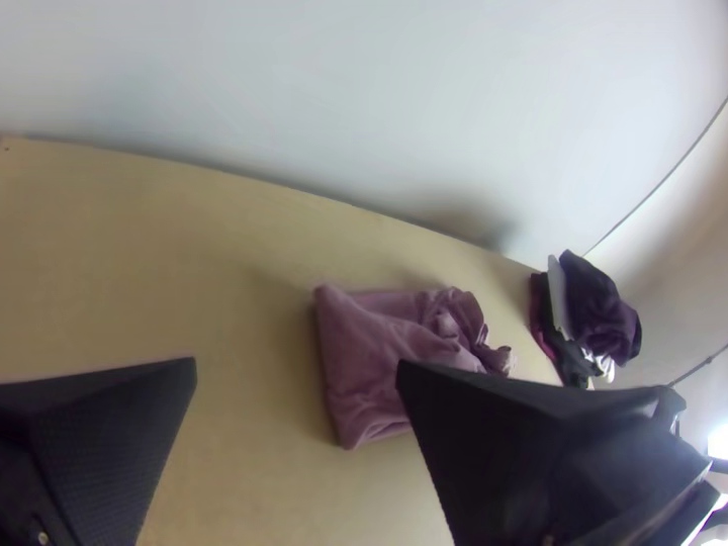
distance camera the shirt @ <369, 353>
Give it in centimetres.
The depth is 35 cm.
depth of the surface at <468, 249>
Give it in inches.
Maybe 27 in.
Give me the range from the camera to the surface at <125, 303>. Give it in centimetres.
Estimated at 28 cm.
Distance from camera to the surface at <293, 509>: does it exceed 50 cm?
nope
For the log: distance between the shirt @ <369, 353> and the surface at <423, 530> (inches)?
About 8 in, straight-line.
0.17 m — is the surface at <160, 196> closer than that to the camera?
nope
